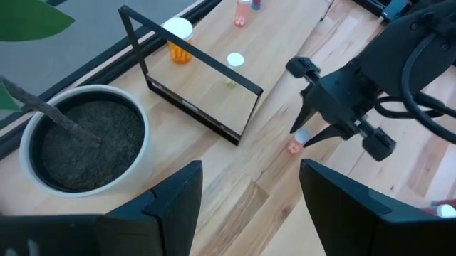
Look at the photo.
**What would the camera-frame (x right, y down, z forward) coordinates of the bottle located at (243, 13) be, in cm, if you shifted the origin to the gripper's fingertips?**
(1.5, -24.7, 33.9)

